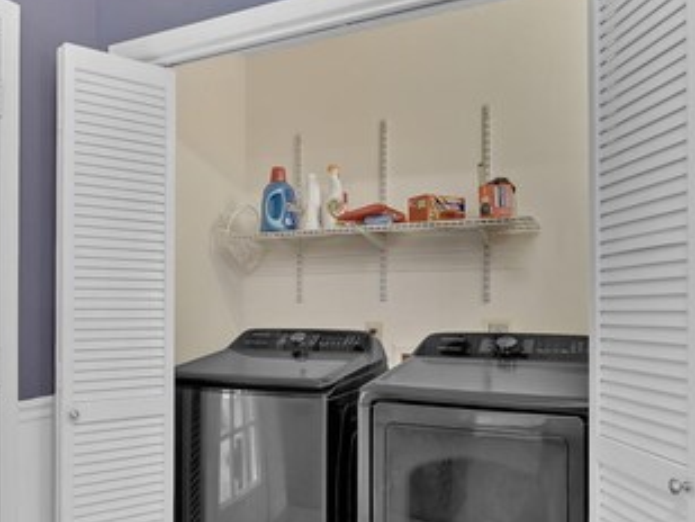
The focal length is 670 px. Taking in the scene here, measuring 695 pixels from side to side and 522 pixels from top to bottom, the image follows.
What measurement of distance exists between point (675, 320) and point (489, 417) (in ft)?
1.99

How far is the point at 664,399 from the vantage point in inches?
55.8

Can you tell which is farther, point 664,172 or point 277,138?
point 277,138

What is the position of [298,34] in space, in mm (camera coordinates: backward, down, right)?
(-2025, -661, -157)

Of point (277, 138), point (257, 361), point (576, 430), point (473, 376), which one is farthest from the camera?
point (277, 138)

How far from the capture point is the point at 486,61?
119 inches

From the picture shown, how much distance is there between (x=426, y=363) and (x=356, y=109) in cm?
140

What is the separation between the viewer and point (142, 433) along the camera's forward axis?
2070 mm

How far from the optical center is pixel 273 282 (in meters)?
3.28

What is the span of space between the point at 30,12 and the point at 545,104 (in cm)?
198

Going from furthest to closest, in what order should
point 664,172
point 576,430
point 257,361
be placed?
point 257,361, point 576,430, point 664,172

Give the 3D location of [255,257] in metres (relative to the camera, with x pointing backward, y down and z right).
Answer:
(-3.30, -0.01, -0.47)

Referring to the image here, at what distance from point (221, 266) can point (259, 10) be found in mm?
1416

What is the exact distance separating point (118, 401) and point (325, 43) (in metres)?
2.04

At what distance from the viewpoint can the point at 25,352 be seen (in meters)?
1.91

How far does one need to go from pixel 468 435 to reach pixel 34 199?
1.45 meters

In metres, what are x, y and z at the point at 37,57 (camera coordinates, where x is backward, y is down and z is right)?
(-2.02, -0.63, -0.97)

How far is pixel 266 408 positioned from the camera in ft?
7.14

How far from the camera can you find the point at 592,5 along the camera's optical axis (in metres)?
1.71

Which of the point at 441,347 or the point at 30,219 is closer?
the point at 30,219

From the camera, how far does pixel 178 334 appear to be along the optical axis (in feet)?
9.17

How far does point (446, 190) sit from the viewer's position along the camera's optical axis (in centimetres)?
304

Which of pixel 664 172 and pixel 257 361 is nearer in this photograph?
pixel 664 172
